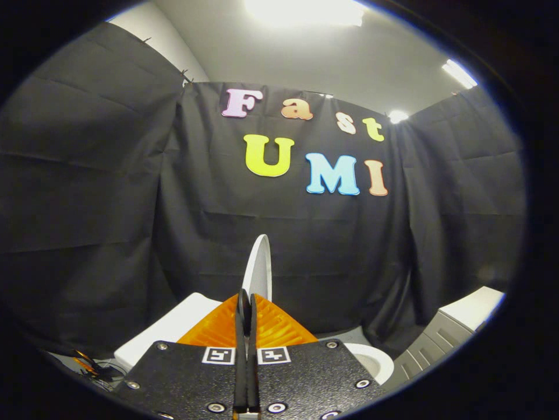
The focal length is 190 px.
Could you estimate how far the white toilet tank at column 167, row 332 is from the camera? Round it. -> 9 in
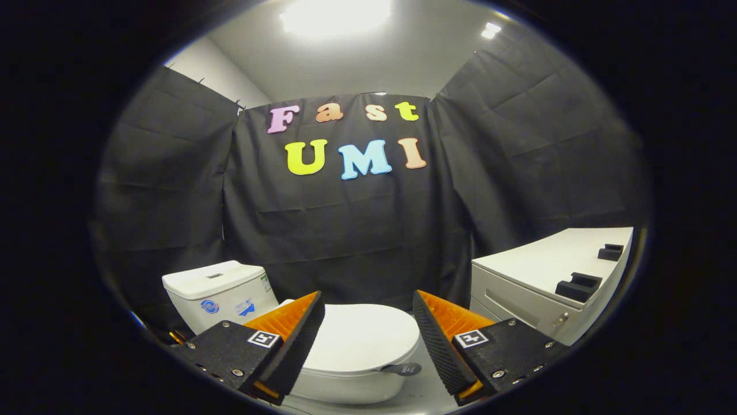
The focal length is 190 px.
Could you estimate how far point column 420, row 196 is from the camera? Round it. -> 50 in
